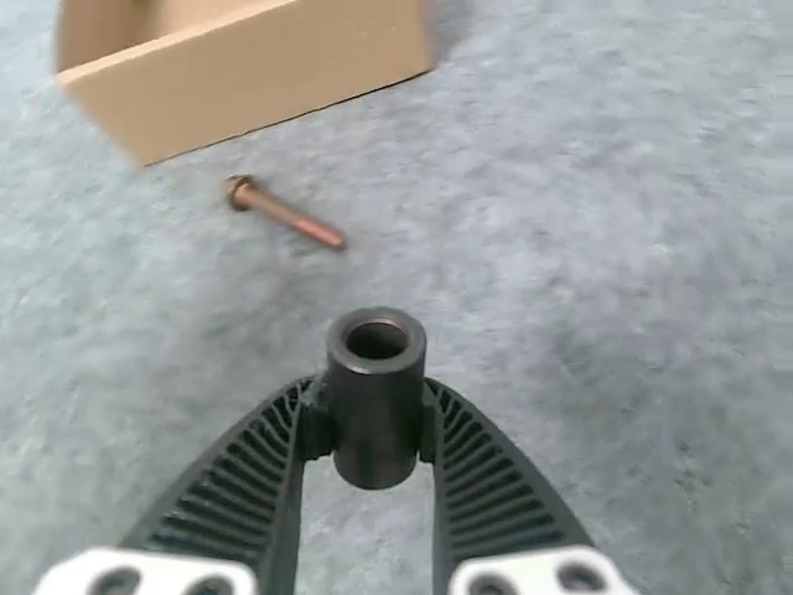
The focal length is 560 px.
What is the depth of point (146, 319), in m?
0.284
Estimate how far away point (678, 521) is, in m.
0.200
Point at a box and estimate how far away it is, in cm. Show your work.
Location: (249, 74)
Edge pixels: (58, 83), (400, 83)
Apparent size = 400 − 58 = 342 px
True size ≈ 17.5 cm
Distance from the camera = focal length × true size ÷ apparent size = 560 × 17.5 ÷ 342 = 28.7 cm
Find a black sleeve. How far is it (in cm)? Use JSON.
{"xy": [374, 391], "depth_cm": 9.9}
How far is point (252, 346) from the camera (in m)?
0.265
